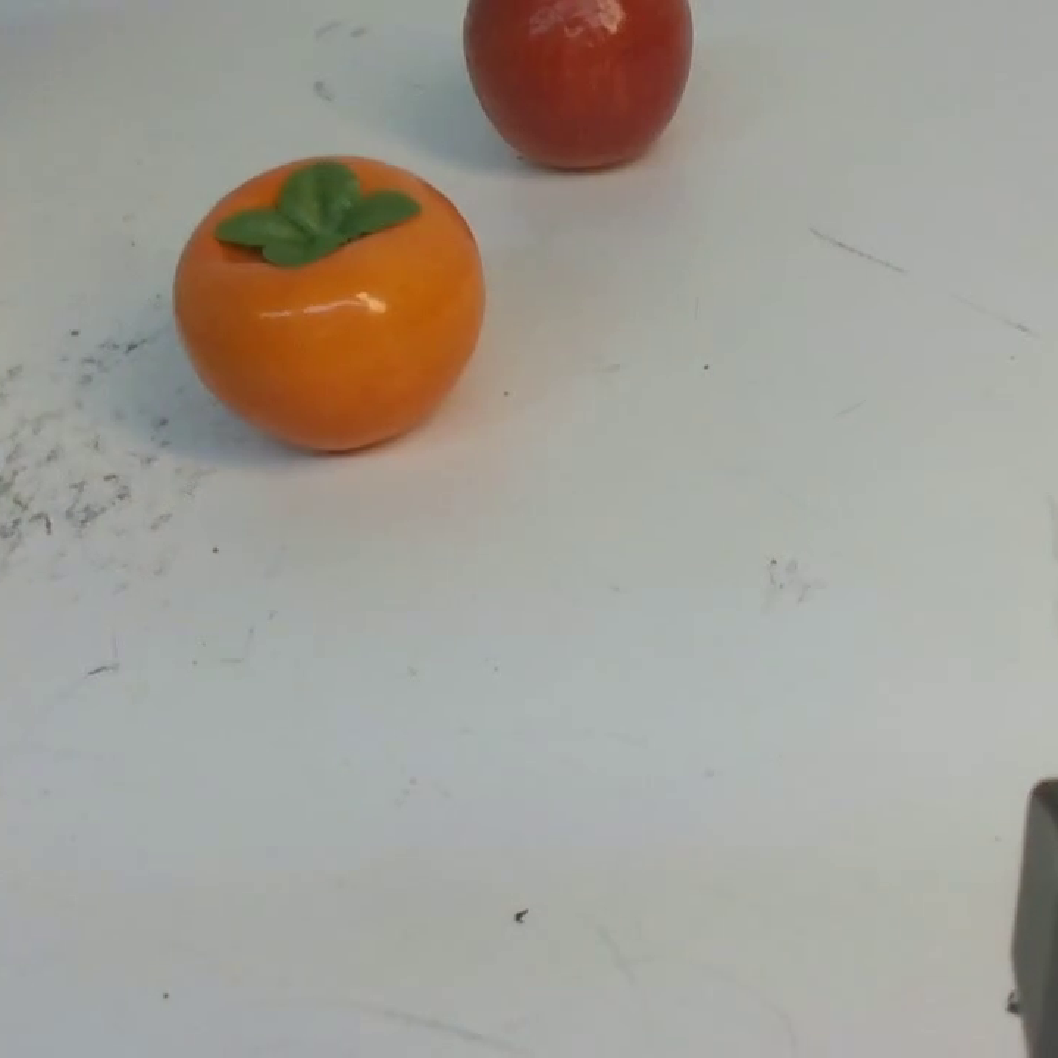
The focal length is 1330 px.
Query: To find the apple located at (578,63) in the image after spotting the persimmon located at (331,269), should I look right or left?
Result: right
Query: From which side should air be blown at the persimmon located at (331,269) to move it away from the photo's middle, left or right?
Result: right
